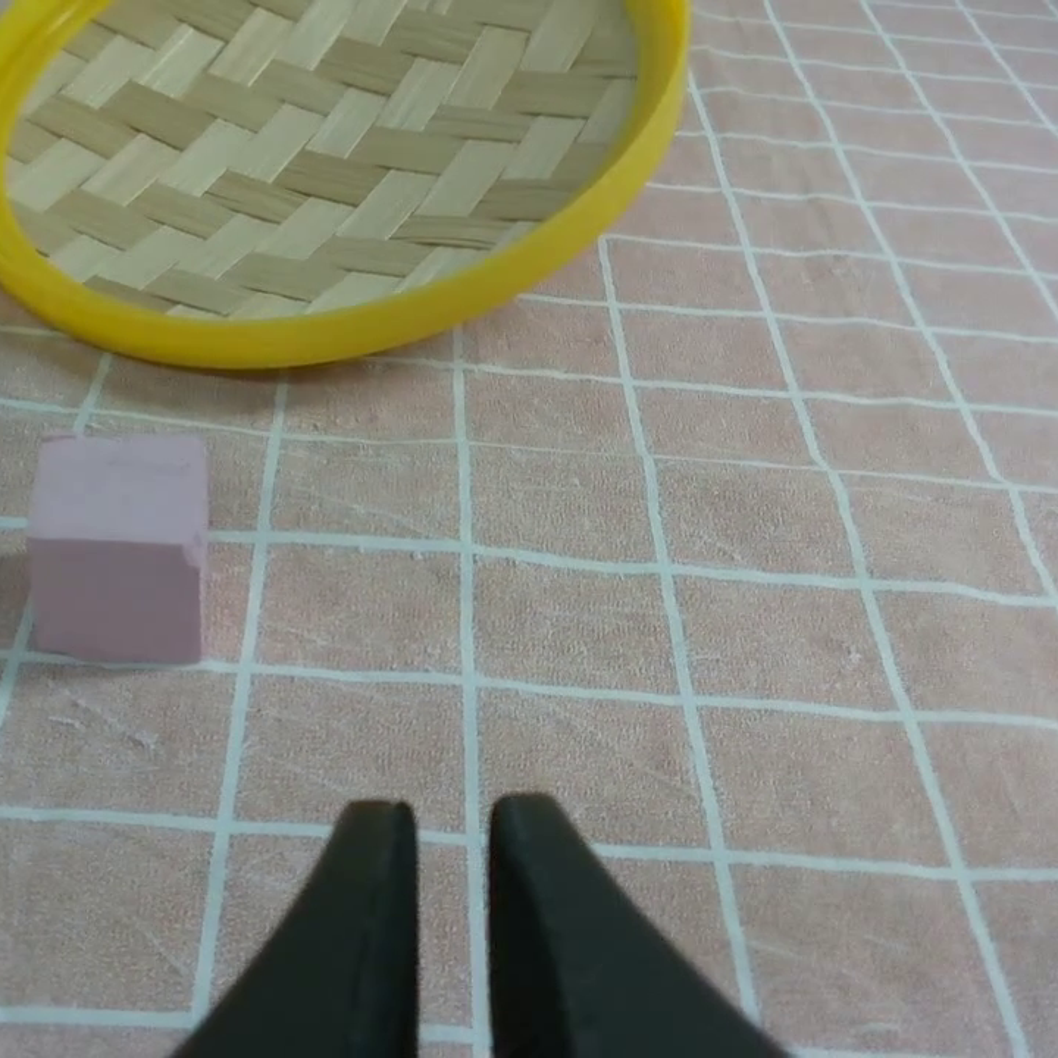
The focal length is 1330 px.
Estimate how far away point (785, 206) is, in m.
0.458
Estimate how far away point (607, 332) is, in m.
0.392
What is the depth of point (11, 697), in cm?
27.3
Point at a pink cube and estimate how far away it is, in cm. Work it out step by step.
Position in the image: (122, 487)
Endpoints: (118, 437), (118, 661)
Size in pixels = 661 − 437 = 224 px
True size ≈ 4.7 cm
Depth = focal length × true size / size in pixels = 1330 × 4.7 / 224 = 27.9 cm
